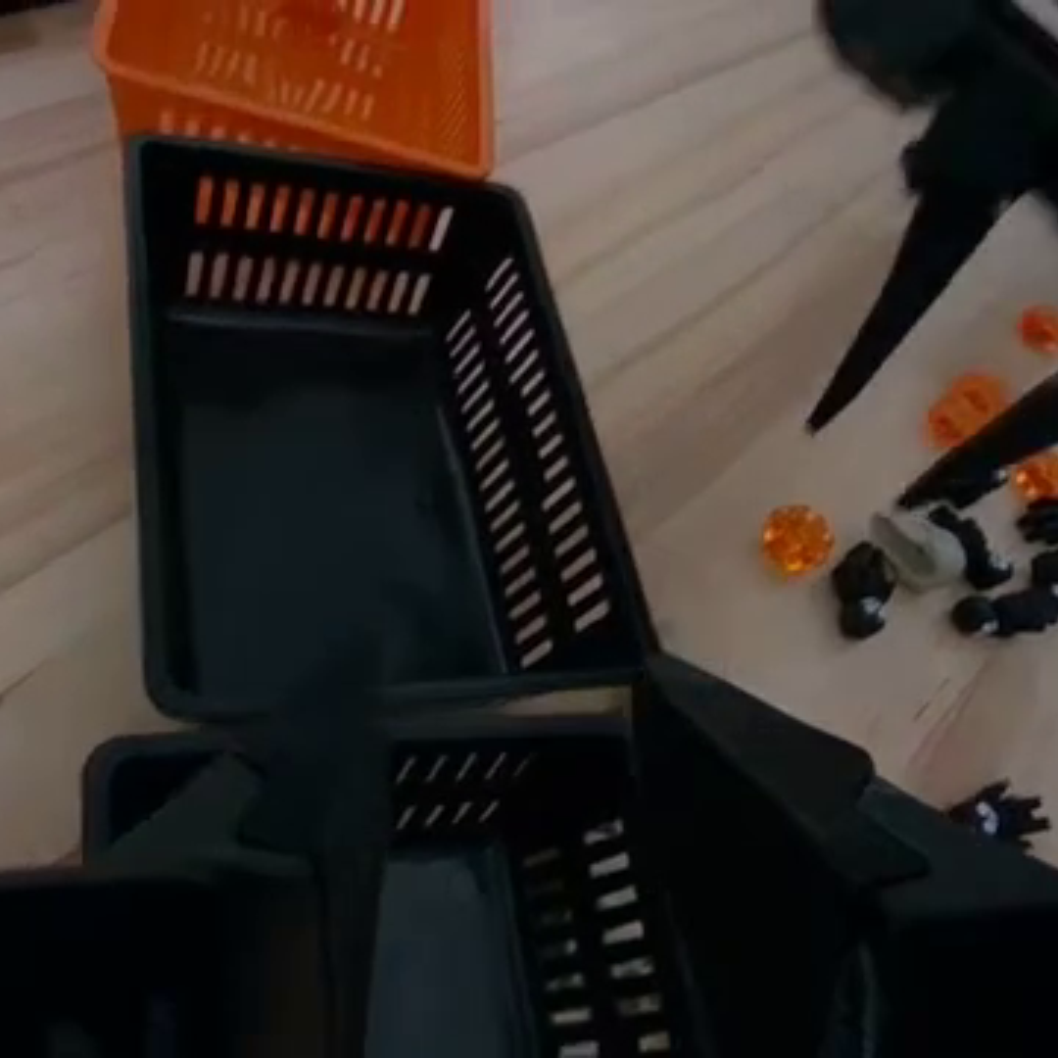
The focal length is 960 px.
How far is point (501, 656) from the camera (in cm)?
26.5
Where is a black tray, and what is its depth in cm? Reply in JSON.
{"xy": [383, 545], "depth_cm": 27.0}
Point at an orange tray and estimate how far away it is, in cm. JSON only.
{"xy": [351, 77], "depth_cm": 36.3}
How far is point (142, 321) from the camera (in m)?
0.216
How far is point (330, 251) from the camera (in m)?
0.281
